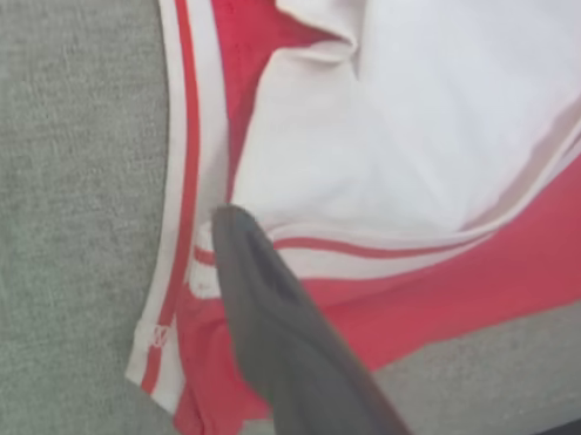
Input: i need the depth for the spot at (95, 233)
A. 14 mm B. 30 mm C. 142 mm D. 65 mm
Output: C
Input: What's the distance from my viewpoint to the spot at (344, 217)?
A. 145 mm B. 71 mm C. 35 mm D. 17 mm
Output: A
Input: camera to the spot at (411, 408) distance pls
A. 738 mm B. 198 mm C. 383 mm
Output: B
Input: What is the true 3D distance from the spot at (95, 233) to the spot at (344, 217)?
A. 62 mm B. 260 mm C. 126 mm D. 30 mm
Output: A
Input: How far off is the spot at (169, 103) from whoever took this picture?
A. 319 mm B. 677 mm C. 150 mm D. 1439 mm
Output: C
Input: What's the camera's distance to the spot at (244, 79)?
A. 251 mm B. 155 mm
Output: B
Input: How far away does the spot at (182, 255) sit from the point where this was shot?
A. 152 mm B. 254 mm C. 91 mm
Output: A
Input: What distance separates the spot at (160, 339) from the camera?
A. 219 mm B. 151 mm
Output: B
